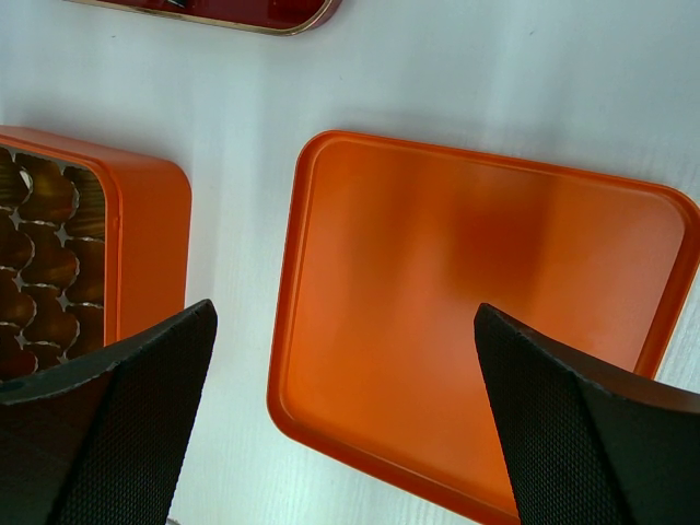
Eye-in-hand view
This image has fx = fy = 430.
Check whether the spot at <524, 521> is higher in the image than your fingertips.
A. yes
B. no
B.

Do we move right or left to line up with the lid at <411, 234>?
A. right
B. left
A.

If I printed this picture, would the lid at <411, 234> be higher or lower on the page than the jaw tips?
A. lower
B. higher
B.

